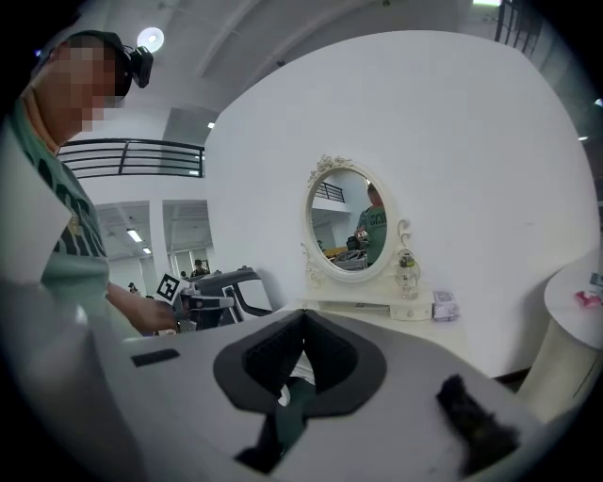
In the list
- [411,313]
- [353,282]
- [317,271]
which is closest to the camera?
[411,313]

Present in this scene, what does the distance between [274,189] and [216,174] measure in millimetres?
1535

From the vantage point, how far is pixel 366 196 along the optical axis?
675mm

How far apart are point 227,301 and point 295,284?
775 mm

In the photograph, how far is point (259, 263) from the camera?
1326 mm

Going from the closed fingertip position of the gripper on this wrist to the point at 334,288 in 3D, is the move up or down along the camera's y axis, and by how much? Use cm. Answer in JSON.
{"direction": "down", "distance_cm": 24.0}

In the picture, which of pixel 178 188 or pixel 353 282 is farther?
pixel 178 188

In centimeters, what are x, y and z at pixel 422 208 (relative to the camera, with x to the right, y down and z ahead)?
(50.4, -13.5, 50.4)

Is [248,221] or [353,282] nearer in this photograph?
[353,282]

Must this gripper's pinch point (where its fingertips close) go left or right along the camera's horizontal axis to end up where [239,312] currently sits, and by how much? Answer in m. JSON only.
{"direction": "left", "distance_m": 0.429}

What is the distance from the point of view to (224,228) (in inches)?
70.55

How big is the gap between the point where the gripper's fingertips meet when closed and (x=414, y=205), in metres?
0.67

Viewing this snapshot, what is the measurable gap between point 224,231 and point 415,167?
2070 mm

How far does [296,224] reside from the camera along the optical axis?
96.8 cm

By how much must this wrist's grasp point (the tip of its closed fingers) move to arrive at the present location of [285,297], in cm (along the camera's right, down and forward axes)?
(-15.4, 43.5, 103.7)

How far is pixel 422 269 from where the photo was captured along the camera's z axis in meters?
0.52

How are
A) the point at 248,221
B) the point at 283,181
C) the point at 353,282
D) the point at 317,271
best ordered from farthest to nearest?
1. the point at 248,221
2. the point at 283,181
3. the point at 317,271
4. the point at 353,282

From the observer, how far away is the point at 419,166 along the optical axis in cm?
48.4

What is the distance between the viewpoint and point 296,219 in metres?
0.96

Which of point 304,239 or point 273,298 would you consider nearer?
point 304,239

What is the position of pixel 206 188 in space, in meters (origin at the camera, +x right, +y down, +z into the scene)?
(-1.792, -0.936, 2.218)

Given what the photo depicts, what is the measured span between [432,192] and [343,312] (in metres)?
0.73

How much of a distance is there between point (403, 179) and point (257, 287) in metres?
1.15

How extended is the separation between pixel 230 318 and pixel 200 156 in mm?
3273

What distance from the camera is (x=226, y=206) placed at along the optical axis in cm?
168.7

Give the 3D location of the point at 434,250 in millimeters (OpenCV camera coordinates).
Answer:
(555, 47, 486)

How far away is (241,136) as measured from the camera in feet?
4.43
